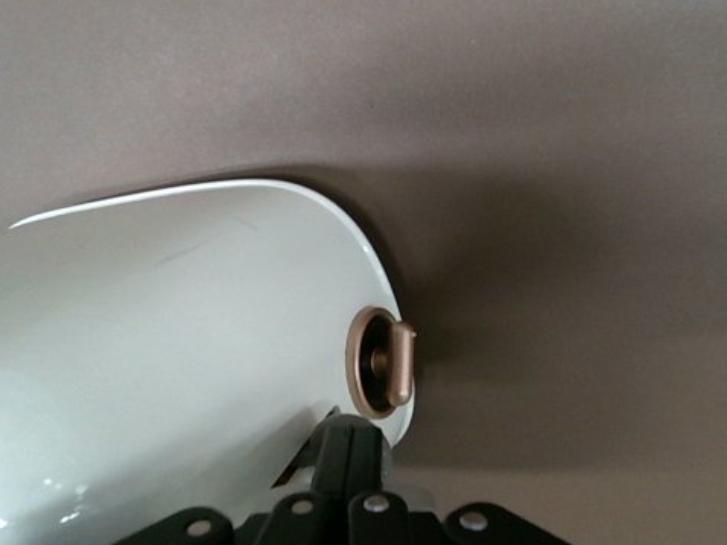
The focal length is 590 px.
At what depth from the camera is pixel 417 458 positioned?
277mm

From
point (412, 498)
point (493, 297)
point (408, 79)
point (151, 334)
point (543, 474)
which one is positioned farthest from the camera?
point (543, 474)

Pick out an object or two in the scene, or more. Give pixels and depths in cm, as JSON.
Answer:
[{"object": "toaster button", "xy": [384, 363], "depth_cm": 20.5}]

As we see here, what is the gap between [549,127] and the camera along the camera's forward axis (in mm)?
192

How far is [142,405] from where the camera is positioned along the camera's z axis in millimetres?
136

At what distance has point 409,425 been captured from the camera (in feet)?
0.888

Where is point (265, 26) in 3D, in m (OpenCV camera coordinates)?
(-0.037, -0.093, 0.219)

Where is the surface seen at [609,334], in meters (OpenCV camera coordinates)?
(0.091, 0.023, 0.213)

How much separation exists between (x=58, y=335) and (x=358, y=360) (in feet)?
0.287

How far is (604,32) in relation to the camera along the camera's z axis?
174 millimetres

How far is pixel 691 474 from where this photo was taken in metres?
0.223

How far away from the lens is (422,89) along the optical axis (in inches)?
8.07

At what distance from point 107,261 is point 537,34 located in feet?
0.487

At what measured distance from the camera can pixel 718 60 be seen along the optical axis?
0.540 feet

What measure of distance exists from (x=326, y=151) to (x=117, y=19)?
0.348 ft

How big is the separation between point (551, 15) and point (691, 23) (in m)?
0.041

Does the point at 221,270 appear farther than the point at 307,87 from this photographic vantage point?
No

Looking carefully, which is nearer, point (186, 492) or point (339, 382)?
point (186, 492)
